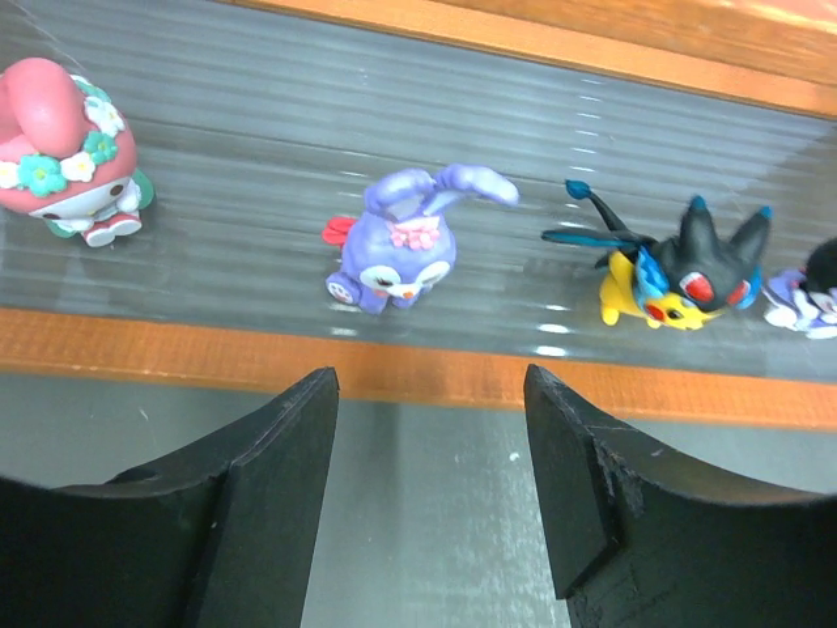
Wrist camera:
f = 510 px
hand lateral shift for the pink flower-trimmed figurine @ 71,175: Left: 0.10 m.
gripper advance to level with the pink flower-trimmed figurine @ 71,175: 0.04 m.
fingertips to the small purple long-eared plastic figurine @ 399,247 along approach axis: 0.03 m.
